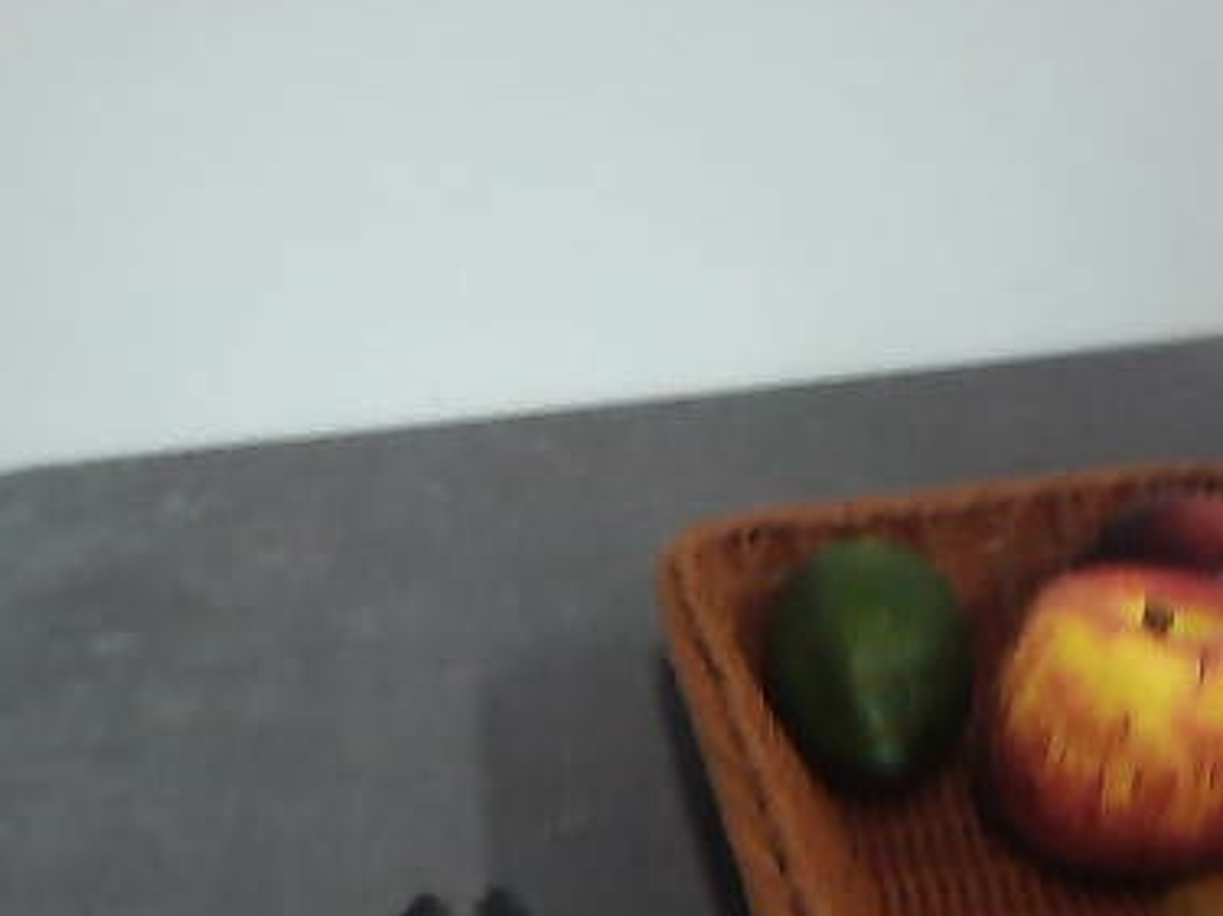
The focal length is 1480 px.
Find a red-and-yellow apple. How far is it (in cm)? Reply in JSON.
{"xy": [1146, 702], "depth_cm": 33.2}
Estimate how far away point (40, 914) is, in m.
0.420
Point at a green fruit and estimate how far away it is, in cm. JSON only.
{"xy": [865, 630], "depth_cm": 39.4}
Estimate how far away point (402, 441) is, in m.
0.742
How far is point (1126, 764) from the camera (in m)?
0.334
